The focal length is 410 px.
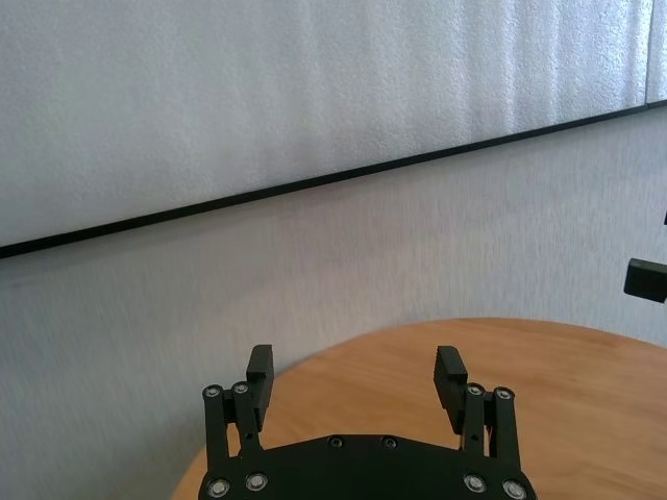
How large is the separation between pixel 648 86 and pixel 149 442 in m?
0.971

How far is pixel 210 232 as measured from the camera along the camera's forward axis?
49.2 centimetres

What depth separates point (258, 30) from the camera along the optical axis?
1.453 feet

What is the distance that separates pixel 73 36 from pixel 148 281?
0.256m

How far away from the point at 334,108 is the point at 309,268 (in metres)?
0.208

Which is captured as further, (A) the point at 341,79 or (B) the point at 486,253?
(B) the point at 486,253

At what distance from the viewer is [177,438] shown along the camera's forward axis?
53.9 cm

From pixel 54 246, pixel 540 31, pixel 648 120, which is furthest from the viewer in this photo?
pixel 648 120

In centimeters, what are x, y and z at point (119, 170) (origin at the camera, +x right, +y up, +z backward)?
(-21.2, 8.5, -41.2)

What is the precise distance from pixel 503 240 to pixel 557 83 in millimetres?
253

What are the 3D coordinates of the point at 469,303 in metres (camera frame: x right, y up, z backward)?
(0.238, -0.084, -0.691)

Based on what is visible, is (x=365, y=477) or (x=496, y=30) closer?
(x=365, y=477)

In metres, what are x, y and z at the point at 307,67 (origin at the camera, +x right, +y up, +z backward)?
(-0.024, 0.217, -0.472)

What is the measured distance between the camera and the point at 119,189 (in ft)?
1.363

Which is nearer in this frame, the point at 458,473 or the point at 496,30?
the point at 458,473

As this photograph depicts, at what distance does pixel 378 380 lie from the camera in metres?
0.508

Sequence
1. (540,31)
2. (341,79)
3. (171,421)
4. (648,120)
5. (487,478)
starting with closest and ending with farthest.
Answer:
(487,478), (341,79), (171,421), (540,31), (648,120)

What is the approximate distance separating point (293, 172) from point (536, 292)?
52.7 cm

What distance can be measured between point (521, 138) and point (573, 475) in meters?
0.469

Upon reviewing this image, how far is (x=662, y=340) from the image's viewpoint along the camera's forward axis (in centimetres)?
97.2

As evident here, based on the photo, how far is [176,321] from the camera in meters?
0.502

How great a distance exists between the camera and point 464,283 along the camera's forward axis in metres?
0.677

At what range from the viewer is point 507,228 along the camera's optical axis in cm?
68.5
